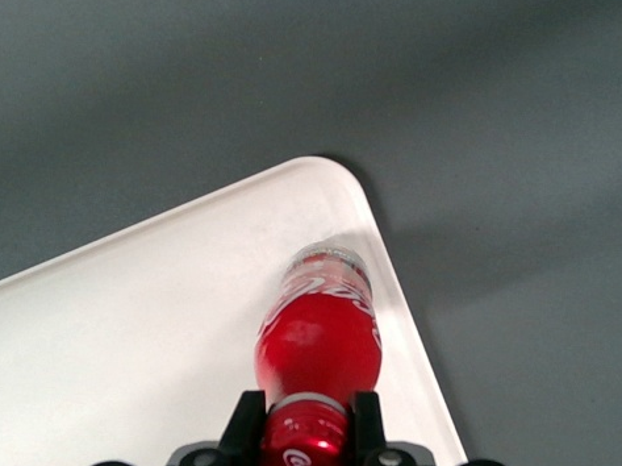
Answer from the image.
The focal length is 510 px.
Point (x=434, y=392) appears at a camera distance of 32 centimeters.
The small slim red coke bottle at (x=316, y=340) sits 18 centimeters from the camera.
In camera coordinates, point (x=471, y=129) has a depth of 30 centimeters.
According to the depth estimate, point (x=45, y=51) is 31 centimeters from the camera.
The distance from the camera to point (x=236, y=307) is 33 centimeters.
